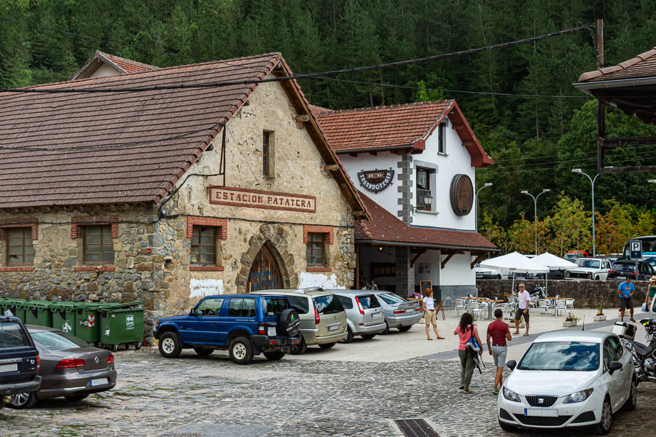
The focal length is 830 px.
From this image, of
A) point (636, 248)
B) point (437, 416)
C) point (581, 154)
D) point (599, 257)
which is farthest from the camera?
point (581, 154)

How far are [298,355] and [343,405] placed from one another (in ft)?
25.8

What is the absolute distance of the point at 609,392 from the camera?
13.0 m

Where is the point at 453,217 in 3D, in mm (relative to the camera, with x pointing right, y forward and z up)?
(6179, 40750, 54)

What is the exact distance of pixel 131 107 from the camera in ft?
93.7

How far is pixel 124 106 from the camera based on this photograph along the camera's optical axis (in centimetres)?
2878

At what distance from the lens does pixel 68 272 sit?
1005 inches

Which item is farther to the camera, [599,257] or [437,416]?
[599,257]

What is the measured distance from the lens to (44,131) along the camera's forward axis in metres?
29.1

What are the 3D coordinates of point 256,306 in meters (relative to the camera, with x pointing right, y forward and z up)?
(-1.80, 20.75, -2.22)

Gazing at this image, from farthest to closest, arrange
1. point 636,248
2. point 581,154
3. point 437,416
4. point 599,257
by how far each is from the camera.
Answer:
point 581,154
point 599,257
point 636,248
point 437,416

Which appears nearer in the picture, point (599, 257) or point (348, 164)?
point (348, 164)

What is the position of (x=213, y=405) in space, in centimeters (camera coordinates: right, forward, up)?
(-208, 1510, -340)

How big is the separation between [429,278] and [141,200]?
1932cm

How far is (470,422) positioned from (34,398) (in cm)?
747

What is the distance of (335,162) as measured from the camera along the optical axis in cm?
3055

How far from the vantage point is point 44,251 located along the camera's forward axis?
25.9 meters

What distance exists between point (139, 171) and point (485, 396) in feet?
43.8

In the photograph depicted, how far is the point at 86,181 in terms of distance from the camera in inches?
1001

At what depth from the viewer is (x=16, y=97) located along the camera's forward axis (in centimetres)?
3300

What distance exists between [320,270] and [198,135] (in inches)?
291

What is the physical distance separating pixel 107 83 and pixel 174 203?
8326 millimetres

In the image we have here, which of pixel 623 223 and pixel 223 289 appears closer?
pixel 223 289
